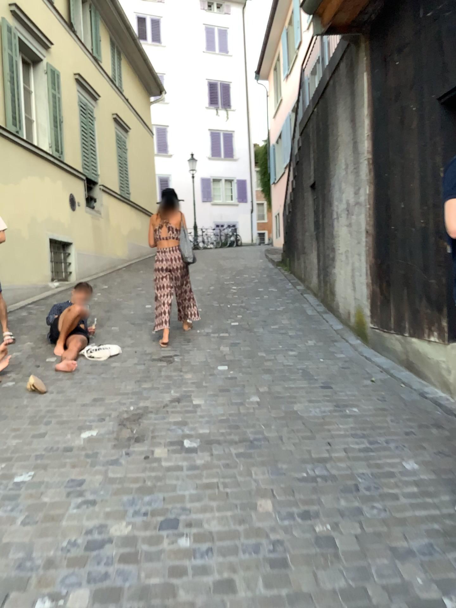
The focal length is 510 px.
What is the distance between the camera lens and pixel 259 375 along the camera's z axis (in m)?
4.34

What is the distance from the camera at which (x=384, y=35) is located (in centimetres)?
446

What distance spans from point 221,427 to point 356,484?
100 cm

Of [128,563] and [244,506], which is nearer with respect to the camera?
[128,563]

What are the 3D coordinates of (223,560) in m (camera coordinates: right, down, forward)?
(-0.01, 1.03, 2.00)

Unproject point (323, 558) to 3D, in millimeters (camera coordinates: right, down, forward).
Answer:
(374, 1017, 1989)

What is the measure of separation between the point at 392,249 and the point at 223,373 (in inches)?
71.4

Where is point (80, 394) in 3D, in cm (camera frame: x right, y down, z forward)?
(-111, 73, 387)

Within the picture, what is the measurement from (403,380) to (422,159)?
1.74m

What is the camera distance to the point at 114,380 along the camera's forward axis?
422 centimetres

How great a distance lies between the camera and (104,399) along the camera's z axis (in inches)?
149

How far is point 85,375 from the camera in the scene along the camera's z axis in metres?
4.32

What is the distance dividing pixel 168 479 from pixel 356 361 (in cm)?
258

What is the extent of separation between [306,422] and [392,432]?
0.53 meters

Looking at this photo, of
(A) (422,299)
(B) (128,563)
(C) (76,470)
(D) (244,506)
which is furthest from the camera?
(A) (422,299)

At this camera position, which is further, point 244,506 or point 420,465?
point 420,465

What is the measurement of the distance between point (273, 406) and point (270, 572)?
1741mm

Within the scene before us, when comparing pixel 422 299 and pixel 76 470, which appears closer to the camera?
pixel 76 470

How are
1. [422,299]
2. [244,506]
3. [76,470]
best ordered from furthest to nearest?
[422,299] > [76,470] > [244,506]

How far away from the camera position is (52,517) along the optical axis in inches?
89.5

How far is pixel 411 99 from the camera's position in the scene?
12.9ft

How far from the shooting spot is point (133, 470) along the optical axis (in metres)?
2.72

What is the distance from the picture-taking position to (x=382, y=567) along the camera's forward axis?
6.34ft
